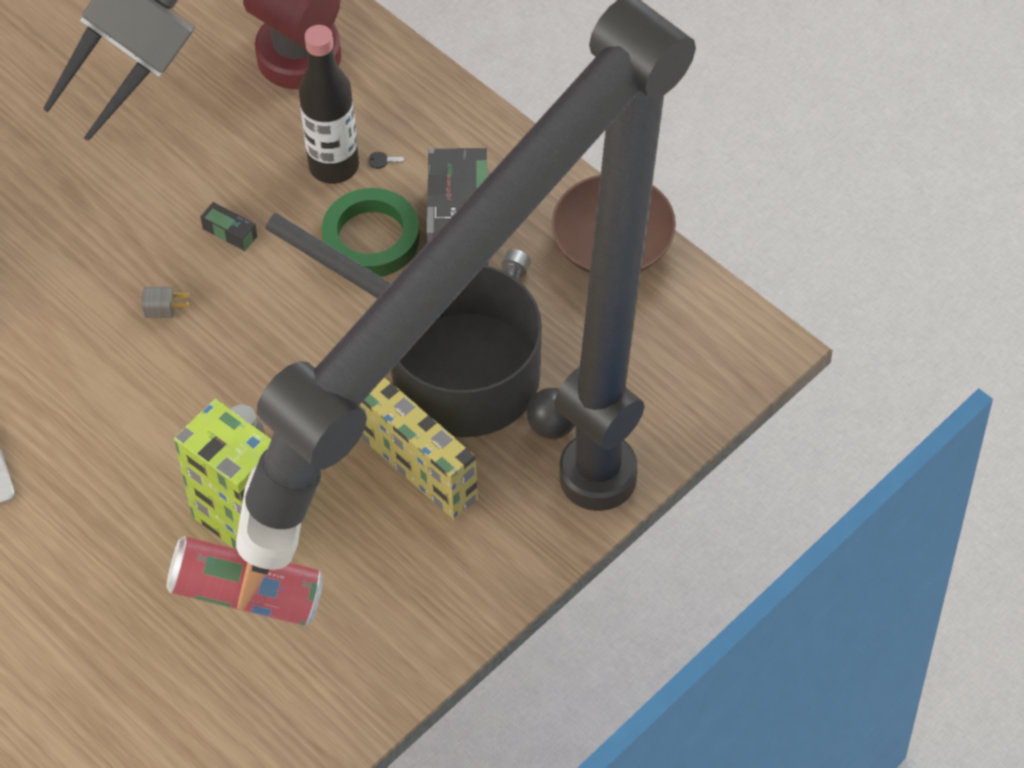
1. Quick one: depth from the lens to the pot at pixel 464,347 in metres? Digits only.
3.03
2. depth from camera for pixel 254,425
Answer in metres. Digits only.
2.88
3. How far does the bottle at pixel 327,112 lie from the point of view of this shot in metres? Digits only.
3.05
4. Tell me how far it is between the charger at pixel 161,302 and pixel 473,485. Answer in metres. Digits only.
0.43
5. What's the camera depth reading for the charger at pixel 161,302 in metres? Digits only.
3.04
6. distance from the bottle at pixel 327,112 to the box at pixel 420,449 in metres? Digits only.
0.44
